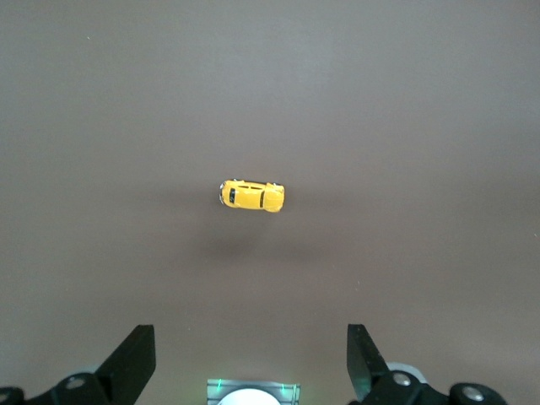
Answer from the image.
[request] Tell me the distance from the viewpoint to the yellow beetle car at pixel (246, 194).
[reply] 0.54 m.
[request] How long is the yellow beetle car at pixel (246, 194)?
[reply] 0.11 m.
[request] Give me the width of the yellow beetle car at pixel (246, 194), please.
[reply] 0.05 m.
